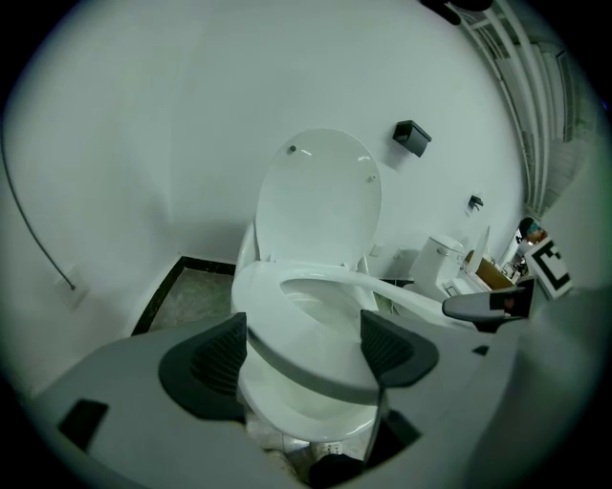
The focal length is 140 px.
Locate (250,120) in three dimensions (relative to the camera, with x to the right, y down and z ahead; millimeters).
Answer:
(-238, -528, 487)

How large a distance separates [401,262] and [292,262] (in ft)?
3.55

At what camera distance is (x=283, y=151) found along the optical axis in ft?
1.07

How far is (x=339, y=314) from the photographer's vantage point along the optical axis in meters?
0.44

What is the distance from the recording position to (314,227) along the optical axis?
0.42 metres

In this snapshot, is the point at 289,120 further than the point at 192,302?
No

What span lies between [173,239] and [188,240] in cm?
10.8

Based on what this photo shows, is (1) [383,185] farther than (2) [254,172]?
Yes

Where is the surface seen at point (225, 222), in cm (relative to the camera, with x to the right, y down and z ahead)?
(-42.1, -10.9, 69.7)

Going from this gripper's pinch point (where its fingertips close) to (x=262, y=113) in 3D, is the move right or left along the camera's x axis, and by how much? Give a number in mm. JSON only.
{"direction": "left", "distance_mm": 191}

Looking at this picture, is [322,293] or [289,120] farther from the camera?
[289,120]

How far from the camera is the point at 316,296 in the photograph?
1.466 ft

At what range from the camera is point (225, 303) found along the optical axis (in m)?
0.68

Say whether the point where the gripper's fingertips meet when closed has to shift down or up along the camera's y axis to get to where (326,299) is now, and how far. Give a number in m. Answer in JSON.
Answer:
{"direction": "down", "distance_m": 0.129}

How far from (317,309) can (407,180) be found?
0.88m

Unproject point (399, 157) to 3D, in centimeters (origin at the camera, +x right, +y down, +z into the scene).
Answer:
(52.3, -47.8, 64.5)

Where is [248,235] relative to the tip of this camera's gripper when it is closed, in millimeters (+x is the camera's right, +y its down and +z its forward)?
(-160, -73, 259)

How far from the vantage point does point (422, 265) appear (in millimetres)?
815

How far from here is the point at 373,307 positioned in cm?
36.4

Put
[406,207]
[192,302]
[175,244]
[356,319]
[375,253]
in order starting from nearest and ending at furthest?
[356,319] → [192,302] → [175,244] → [406,207] → [375,253]

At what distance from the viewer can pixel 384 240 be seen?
925 millimetres

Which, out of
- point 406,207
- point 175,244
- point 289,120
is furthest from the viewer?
point 406,207

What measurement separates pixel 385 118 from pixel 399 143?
0.15 meters

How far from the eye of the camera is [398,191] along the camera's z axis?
0.75 m

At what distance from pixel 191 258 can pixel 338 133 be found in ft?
3.22

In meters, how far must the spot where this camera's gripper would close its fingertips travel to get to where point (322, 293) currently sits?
0.33

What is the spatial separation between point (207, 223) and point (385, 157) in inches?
40.29
